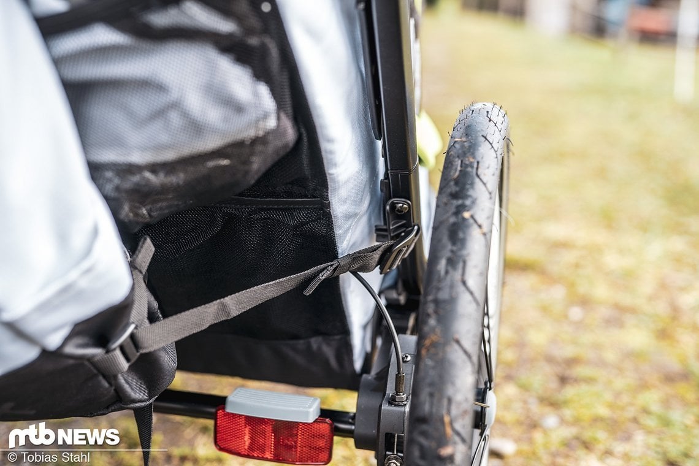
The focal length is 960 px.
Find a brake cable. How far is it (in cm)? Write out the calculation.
Pixel: (389, 324)
Edges: (357, 272), (406, 402)
Size in the image = √((406 - 357)² + (402 - 272)²) = 139 px
Physical size ≈ 11.1 cm
Distance from the camera = focal length · physical size / size in the image = 960 · 11.1 / 139 = 76.7 cm
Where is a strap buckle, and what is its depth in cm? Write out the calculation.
Pixel: (400, 249)
Edges: (382, 274), (419, 225)
Size in the image = √((419 - 382)² + (274 - 225)²) = 61 px
Physical size ≈ 5.0 cm
Distance from the camera = focal length · physical size / size in the image = 960 · 5.0 / 61 = 78.7 cm
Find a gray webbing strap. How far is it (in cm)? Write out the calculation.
Pixel: (220, 306)
Edges: (92, 360), (392, 245)
Size in the image = √((392 - 92)² + (360 - 245)²) = 321 px
Physical size ≈ 23.9 cm
Distance from the camera = focal length · physical size / size in the image = 960 · 23.9 / 321 = 71.5 cm
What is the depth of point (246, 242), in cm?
77.5
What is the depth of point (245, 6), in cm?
61.7
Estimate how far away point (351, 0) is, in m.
0.700
